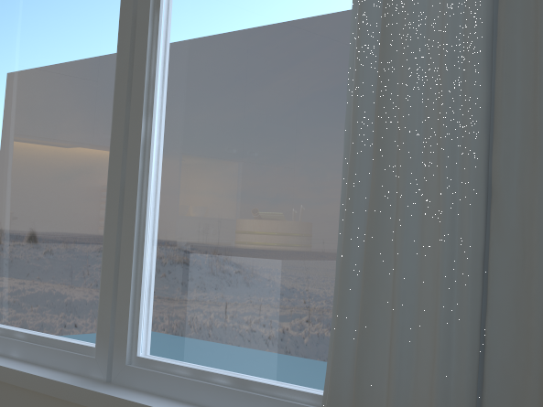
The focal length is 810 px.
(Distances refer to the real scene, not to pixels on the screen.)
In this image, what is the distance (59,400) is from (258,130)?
110cm

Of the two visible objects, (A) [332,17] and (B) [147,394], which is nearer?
(A) [332,17]

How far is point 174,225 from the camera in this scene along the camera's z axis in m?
2.45

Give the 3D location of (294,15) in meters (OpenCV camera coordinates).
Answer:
(0.06, -0.51, 2.18)

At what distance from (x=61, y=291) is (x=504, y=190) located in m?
1.74

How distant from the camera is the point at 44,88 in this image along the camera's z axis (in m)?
2.98

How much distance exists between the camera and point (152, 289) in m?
2.49

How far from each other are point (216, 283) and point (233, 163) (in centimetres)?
34

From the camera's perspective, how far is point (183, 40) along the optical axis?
248 cm

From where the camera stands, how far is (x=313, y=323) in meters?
2.07

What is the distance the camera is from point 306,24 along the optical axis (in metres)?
2.15

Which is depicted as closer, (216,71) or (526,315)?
(526,315)

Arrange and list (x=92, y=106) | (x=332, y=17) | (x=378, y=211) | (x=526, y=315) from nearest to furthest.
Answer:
(x=526, y=315)
(x=378, y=211)
(x=332, y=17)
(x=92, y=106)

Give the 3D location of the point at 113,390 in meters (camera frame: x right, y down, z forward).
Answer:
(-0.47, 0.55, 2.45)

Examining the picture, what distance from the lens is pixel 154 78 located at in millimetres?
2535

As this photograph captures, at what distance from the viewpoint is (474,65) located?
158 cm

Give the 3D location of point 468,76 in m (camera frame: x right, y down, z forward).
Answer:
(0.39, -0.25, 1.59)

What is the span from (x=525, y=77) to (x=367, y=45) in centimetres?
39

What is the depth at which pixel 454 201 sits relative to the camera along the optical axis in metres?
1.59

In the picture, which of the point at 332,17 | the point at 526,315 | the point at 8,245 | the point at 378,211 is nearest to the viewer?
the point at 526,315

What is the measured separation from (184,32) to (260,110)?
1.41 ft

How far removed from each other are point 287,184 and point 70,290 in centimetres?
101
